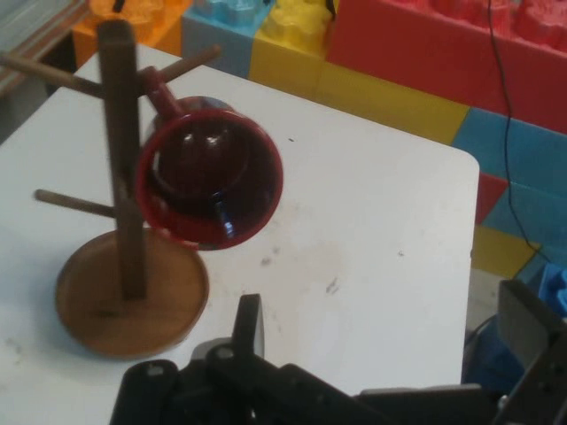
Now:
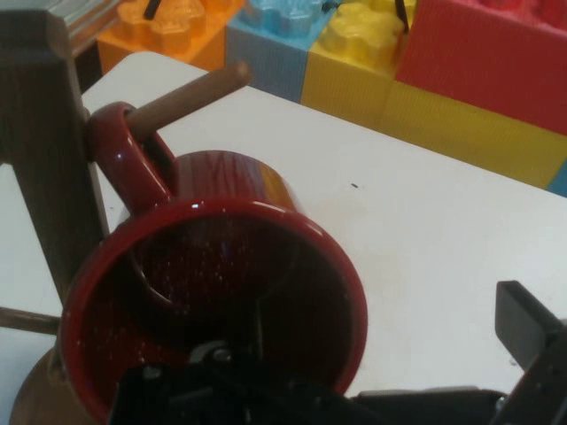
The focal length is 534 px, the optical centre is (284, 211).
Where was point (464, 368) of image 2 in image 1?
[368, 257]
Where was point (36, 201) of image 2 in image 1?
[111, 118]
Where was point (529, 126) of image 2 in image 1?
[432, 95]
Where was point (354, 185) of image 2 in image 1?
[291, 140]
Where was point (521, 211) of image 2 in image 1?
[414, 154]
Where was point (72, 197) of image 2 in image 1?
[129, 117]
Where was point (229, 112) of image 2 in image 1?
[192, 86]
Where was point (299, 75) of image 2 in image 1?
[246, 58]
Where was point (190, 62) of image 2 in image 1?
[155, 47]
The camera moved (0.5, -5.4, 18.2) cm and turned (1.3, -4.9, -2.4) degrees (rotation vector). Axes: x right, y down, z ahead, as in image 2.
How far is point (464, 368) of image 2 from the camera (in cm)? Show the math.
Match in image 1: (368, 257)
Lens distortion: small
With the camera's turn undone = (368, 257) rotated by (-1.3, 4.9, 2.4) degrees = (413, 275)
Shift in y = 275 - 368 = -93 px
Pixels from centre = 275 - 211 = 64 px
Depth = (focal length × move down - pixels from centre × move ahead) / shift = (534 × (-5.4) - 64 × 18.2) / (-93) = (-2883.6 - 1164.8) / (-93) = -4048.4 / (-93) = 43.5 cm
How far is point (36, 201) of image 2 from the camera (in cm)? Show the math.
Match in image 1: (111, 118)
Lens distortion: small
With the camera's turn undone = (111, 118) rotated by (-1.3, 4.9, 2.4) degrees = (164, 126)
Shift in x = 164 - 36 = 128 px
Pixels from centre = 164 - 284 = -120 px
Depth = (focal length × move right - pixels from centre × move ahead) / shift = (534 × 0.5 - (-120) × 18.2) / 128 = (267 - (-2184)) / 128 = 2451 / 128 = 19.1 cm
